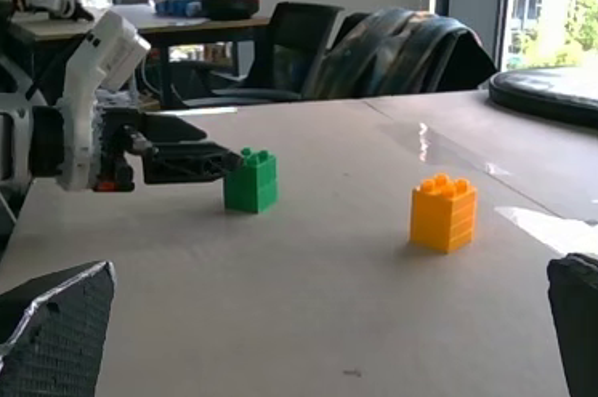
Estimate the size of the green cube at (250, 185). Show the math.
Actual span ≈ 4.5 cm
Edge pixels: (250, 151), (250, 212)
Span in the image = 212 - 151 = 61 px
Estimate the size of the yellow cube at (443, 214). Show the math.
Actual span ≈ 5.2 cm
Edge pixels: (443, 173), (443, 252)
Span in the image = 252 - 173 = 79 px
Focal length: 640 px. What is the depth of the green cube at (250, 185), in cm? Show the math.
Distance = focal length * actual span / span in the image = 640 * 4.5 / 61 = 47.2 cm
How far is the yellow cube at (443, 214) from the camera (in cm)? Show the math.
Distance = focal length * actual span / span in the image = 640 * 5.2 / 79 = 42.1 cm
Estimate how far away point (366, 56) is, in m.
1.083
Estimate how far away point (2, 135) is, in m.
0.398
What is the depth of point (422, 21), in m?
1.068
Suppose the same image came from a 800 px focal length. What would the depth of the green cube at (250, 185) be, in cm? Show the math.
Distance = focal length * actual span / span in the image = 800 * 4.5 / 61 = 59.0 cm
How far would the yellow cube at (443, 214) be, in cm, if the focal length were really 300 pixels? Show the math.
Distance = focal length * actual span / span in the image = 300 * 5.2 / 79 = 19.7 cm
